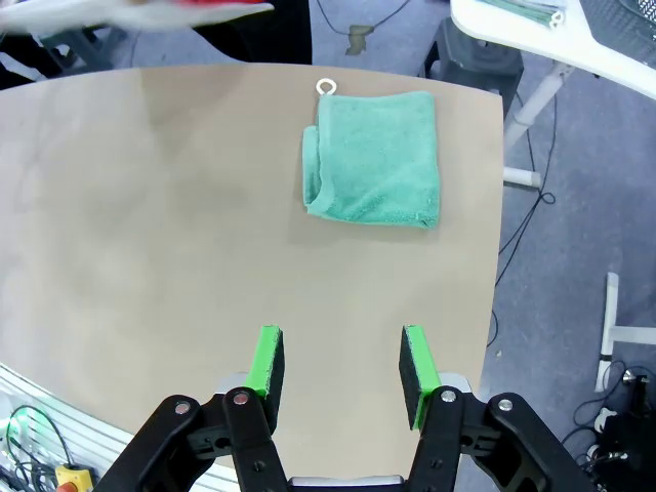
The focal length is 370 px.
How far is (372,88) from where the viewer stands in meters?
0.509

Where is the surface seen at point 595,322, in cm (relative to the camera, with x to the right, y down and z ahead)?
(111.8, 28.1, 126.3)

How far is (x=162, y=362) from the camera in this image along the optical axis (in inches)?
18.64

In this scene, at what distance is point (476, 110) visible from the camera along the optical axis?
49.2 cm

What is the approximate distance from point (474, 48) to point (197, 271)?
1094mm

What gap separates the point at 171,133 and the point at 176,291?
247 millimetres

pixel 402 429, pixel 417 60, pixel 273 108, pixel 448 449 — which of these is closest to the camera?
pixel 448 449

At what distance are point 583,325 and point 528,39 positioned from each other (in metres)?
1.232

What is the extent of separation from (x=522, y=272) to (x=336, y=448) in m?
1.170

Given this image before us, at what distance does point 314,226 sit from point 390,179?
11.5cm

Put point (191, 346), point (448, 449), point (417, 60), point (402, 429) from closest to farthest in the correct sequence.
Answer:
point (448, 449) < point (402, 429) < point (191, 346) < point (417, 60)

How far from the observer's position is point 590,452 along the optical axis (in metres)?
1.139

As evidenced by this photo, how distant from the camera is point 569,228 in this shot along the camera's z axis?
1328 mm

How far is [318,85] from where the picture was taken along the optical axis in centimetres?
51.4

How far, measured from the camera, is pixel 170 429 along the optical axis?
8.5 centimetres

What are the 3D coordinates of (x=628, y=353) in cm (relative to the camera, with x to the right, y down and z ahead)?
(132.7, 43.2, 121.5)

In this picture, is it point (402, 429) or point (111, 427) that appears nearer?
point (402, 429)

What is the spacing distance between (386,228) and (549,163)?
1.305m

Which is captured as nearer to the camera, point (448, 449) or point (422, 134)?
point (448, 449)

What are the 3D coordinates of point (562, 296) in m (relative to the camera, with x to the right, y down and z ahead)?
(0.942, 0.166, 1.292)

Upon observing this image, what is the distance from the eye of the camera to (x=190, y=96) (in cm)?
53.3

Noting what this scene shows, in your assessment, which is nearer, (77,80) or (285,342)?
(285,342)

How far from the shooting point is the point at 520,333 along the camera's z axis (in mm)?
1288
